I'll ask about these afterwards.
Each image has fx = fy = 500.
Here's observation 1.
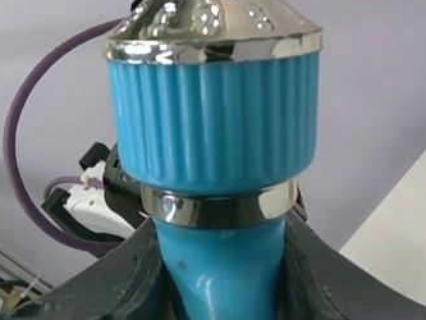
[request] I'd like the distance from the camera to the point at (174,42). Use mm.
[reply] 83
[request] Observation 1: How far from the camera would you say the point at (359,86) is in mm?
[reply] 878
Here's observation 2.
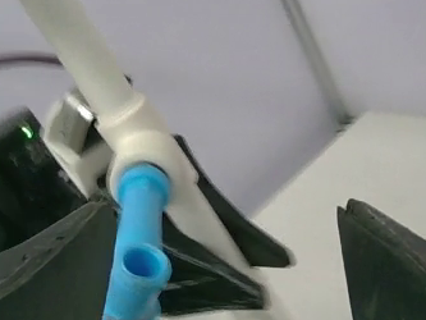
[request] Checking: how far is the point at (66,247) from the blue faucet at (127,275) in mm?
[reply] 83
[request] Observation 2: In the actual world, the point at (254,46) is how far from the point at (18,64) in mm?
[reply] 471
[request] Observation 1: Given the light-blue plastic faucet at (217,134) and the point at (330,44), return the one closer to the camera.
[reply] light-blue plastic faucet at (217,134)
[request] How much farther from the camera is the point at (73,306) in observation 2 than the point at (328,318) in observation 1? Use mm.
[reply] 48
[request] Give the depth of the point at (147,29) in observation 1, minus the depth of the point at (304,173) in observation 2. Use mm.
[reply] -960
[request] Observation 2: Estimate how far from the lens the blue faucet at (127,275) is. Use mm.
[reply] 187
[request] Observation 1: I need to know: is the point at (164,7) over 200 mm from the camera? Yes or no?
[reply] no
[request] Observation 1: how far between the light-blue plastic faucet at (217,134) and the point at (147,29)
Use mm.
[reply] 22
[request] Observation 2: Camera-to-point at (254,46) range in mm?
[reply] 1041
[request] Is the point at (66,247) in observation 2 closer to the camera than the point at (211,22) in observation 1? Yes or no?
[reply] no
